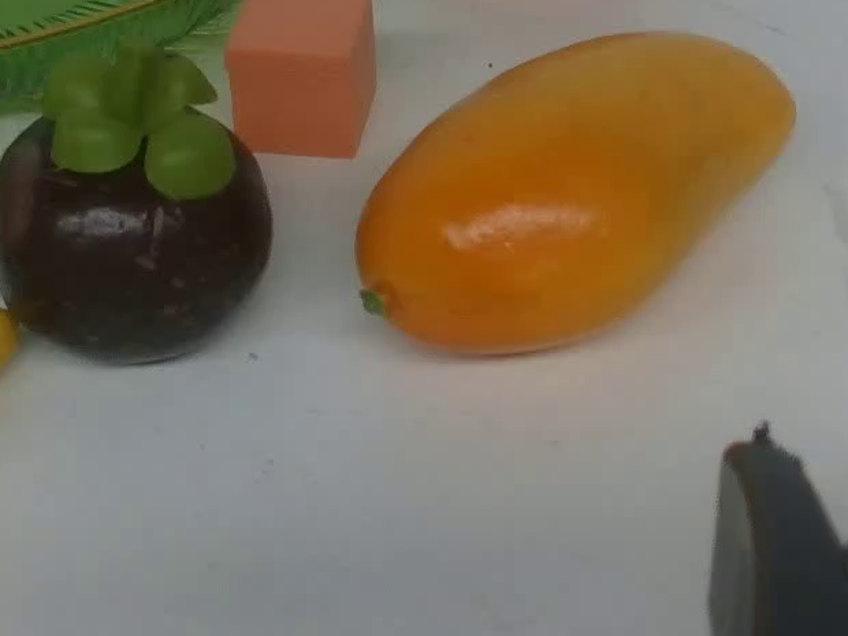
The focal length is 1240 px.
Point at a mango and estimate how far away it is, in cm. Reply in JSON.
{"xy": [568, 189], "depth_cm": 28.0}
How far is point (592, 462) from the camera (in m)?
0.289
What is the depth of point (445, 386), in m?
0.306
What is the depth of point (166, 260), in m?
0.280
